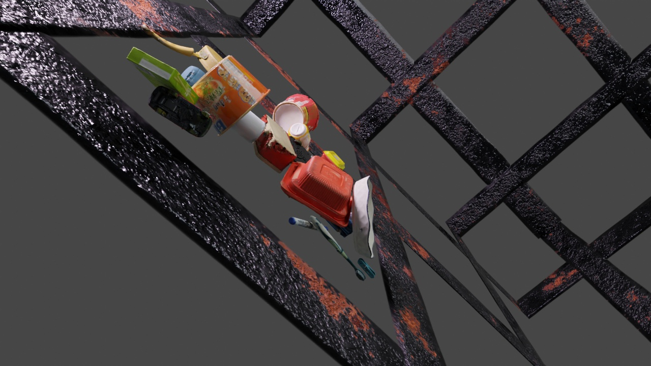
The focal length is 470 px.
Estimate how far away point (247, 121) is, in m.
1.056
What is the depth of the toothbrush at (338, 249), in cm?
101.2
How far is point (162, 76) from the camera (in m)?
0.850
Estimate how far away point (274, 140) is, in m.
1.144
